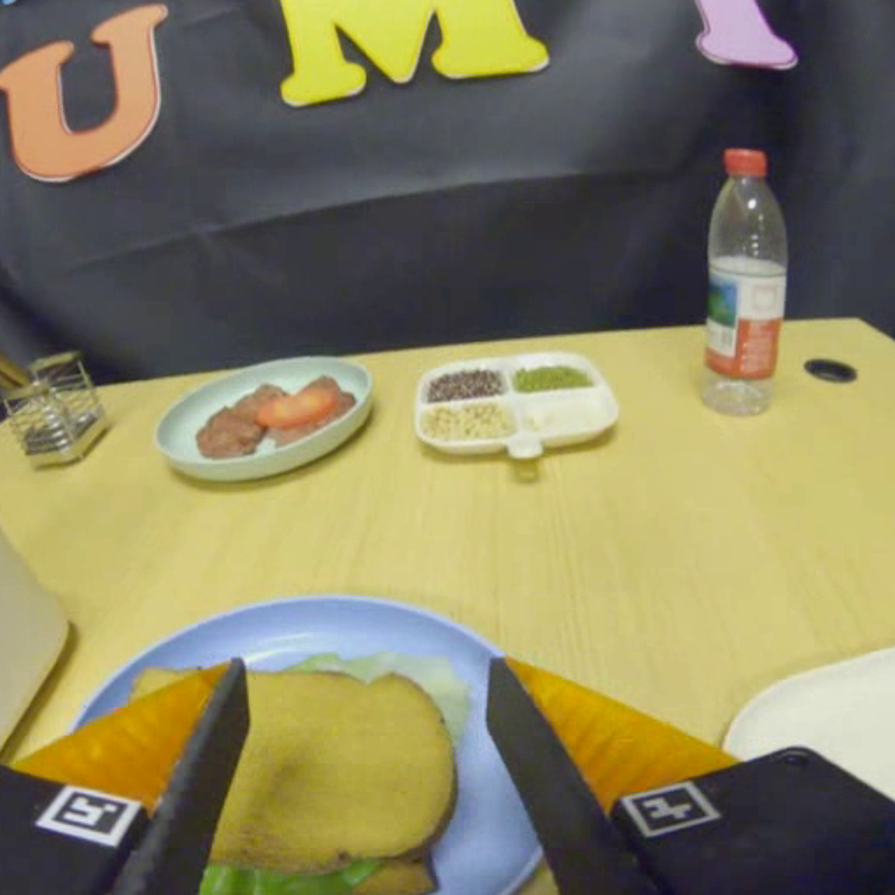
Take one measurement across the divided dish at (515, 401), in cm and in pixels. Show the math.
Real size ≈ 17.2 cm
Edges: (411, 419), (615, 396)
Size in pixels = √((615 − 411)² + (419 − 396)²) = 205 px
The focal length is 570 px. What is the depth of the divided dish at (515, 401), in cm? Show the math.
Depth = focal length × real size ÷ size in pixels = 570 × 17.2 ÷ 205 = 47.8 cm
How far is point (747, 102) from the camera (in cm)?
51.7
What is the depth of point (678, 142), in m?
0.576
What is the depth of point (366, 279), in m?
0.731
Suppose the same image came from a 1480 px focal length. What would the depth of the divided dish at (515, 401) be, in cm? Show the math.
Depth = focal length × real size ÷ size in pixels = 1480 × 17.2 ÷ 205 = 124.2 cm
